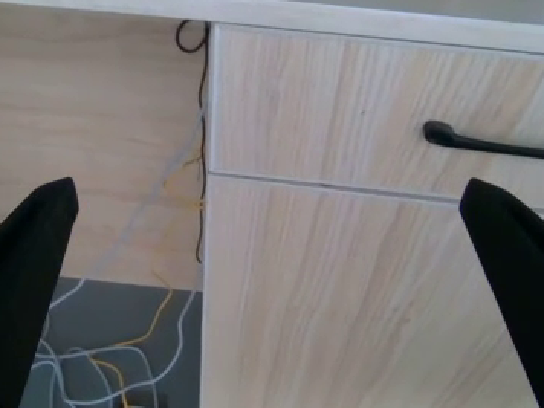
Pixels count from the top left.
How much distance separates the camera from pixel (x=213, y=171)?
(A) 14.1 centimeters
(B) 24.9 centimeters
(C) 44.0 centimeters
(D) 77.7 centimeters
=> C
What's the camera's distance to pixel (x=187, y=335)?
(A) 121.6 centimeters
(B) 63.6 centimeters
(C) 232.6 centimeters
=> A
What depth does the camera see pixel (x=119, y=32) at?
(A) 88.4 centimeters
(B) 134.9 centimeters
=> A
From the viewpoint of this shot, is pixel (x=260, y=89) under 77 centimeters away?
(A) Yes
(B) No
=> A
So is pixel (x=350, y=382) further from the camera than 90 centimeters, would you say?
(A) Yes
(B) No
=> B
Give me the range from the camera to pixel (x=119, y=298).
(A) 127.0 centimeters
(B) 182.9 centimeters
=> A
